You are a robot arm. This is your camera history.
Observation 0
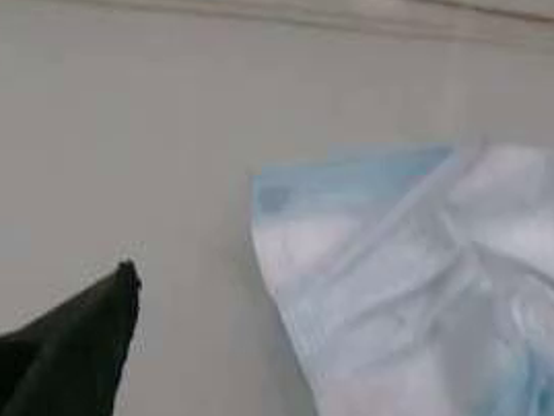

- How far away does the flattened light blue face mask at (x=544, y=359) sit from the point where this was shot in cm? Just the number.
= 16
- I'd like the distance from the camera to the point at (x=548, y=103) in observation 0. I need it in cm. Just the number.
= 22
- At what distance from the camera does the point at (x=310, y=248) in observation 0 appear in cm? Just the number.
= 18
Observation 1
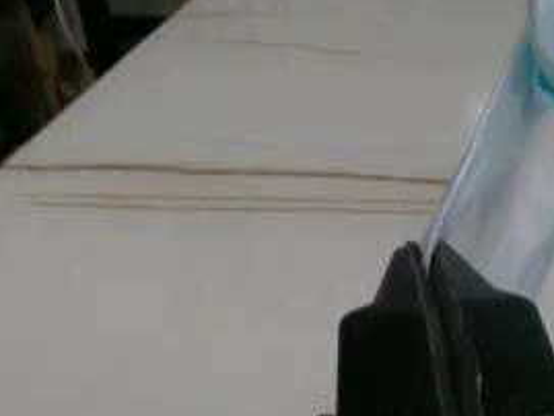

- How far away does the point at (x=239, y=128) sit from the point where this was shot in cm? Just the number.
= 44
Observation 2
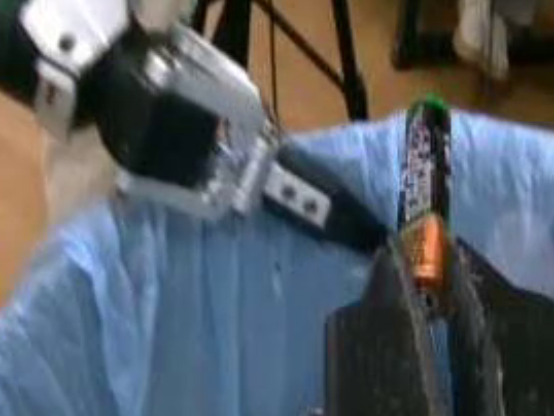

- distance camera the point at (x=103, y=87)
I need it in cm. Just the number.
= 25
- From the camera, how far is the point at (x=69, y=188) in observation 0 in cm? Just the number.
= 20
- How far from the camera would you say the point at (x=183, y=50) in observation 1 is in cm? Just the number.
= 55
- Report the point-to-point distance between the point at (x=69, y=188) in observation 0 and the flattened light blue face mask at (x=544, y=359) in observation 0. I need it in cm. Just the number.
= 14
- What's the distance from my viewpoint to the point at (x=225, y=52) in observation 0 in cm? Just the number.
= 24
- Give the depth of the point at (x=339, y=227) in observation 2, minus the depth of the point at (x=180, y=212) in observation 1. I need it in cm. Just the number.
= -9
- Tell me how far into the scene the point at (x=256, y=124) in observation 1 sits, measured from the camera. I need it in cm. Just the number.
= 44
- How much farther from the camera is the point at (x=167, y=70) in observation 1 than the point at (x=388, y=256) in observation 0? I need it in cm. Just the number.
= 35
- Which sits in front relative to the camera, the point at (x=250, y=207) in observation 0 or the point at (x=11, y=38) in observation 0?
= point at (x=250, y=207) in observation 0
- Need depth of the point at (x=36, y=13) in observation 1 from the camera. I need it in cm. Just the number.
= 208
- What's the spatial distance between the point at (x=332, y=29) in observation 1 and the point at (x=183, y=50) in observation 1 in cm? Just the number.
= 12
